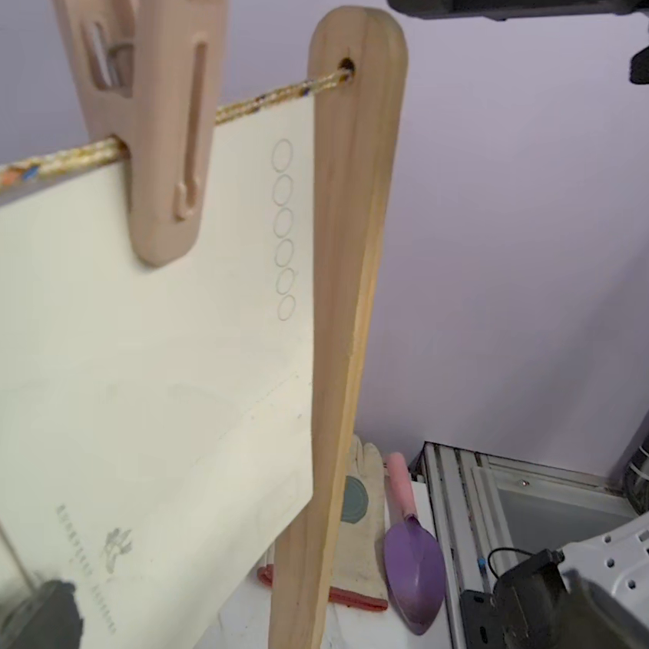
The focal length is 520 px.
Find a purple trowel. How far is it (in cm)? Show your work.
Location: (412, 549)
Edge pixels: (393, 453), (425, 630)
Size in pixels = √((425 - 393)² + (630 - 453)²) = 180 px
Real size ≈ 19.7 cm
Depth = focal length · real size / size in pixels = 520 · 19.7 / 180 = 56.9 cm
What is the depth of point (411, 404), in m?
0.704
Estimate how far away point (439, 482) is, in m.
0.677
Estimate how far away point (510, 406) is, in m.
0.698
